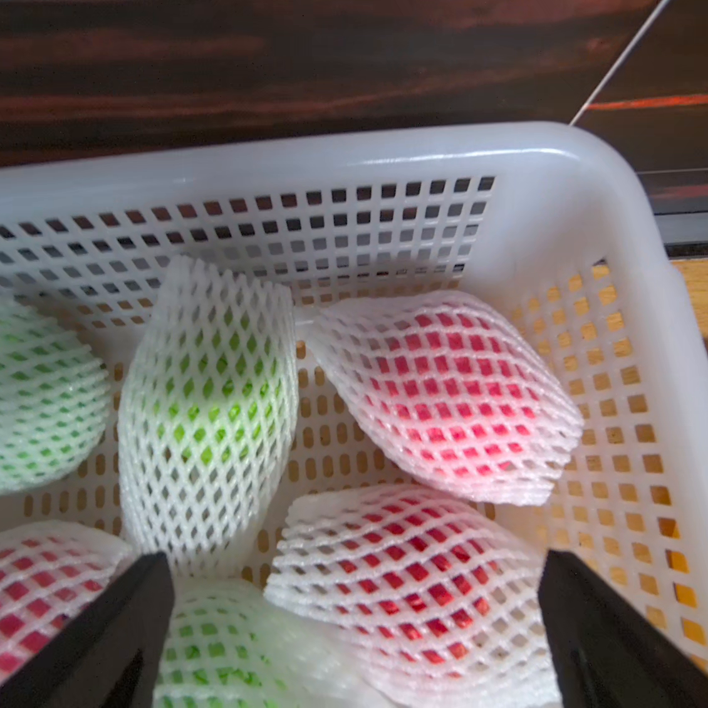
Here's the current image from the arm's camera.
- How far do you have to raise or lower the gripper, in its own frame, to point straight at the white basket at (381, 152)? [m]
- 0.074 metres up.
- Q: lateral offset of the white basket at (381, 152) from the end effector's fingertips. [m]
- 0.013 metres right.
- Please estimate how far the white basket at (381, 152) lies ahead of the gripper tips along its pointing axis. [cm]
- 11.1 centimetres.
